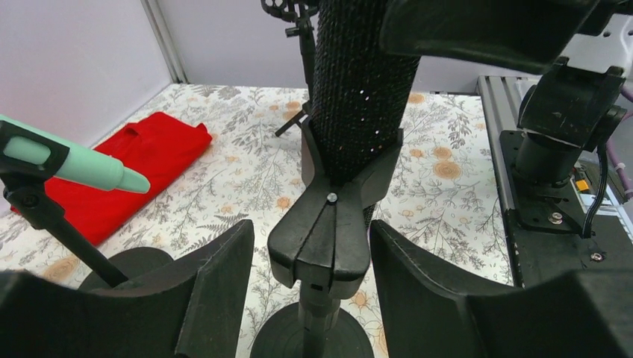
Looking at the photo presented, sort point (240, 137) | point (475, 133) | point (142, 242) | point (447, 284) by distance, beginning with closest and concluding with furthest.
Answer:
point (447, 284), point (142, 242), point (475, 133), point (240, 137)

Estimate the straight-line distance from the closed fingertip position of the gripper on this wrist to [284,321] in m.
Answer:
0.206

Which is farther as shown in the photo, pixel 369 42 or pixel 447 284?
pixel 369 42

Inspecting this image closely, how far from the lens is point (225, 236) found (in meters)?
0.117

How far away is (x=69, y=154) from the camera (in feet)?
0.857

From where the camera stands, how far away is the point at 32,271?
0.400m

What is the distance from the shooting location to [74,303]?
1.65 inches

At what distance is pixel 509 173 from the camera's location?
17.08 inches

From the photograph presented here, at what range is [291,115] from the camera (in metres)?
0.620

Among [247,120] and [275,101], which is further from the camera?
[275,101]

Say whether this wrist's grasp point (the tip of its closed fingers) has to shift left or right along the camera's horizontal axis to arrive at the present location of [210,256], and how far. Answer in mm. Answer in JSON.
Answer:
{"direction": "left", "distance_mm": 30}

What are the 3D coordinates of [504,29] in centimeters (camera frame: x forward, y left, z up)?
(10.9, -6.4, 5.3)

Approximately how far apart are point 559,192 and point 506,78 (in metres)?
0.346

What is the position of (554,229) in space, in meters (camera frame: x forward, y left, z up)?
(0.363, -0.271, -0.054)

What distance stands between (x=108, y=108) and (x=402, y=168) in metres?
0.616

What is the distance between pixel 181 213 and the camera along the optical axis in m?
0.452

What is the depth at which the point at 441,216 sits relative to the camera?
404 millimetres

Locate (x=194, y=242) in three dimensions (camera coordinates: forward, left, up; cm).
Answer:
(41.1, 15.9, -7.8)

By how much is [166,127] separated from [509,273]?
0.551 metres

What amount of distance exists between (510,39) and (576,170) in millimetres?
435

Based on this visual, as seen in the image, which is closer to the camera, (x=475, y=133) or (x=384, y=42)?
(x=384, y=42)

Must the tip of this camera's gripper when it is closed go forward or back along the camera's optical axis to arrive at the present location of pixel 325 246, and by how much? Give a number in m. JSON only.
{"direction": "back", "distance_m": 0.042}

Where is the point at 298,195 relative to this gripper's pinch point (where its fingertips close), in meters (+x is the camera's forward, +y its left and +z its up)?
(0.310, 0.026, 0.001)

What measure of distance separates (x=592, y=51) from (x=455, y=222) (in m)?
0.225

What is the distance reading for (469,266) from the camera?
1.145 feet

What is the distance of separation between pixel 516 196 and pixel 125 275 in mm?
475

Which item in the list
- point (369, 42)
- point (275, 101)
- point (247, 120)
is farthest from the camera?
point (275, 101)
